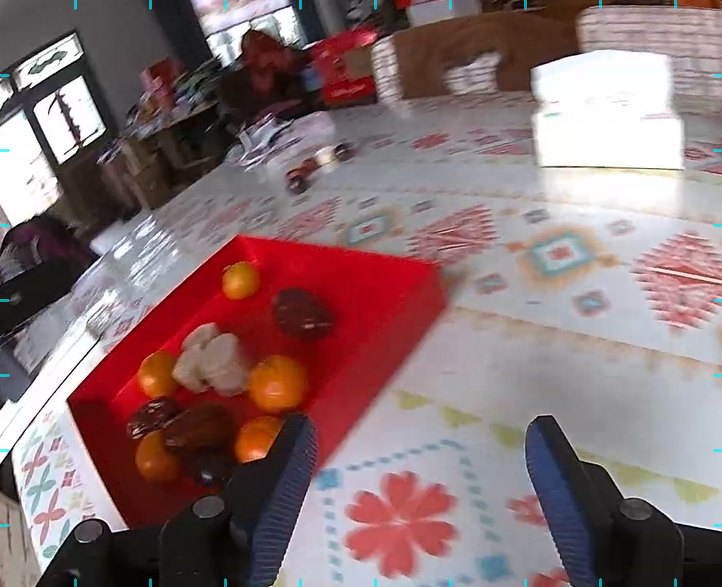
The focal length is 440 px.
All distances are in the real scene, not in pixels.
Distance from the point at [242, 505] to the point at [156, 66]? I get 4.72 m.
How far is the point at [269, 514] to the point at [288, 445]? My estimate is 0.02 m.
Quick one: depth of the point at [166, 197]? 3.94 m, roughly.
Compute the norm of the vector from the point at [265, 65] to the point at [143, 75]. About 1.53 m apart.
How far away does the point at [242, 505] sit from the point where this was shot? Looks like 0.08 m.
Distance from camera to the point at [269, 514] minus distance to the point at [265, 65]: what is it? Close to -3.13 m.
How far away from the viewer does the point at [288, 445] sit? Around 0.10 m.
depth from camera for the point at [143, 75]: Maybe 3.62 m.
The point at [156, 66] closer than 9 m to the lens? Yes
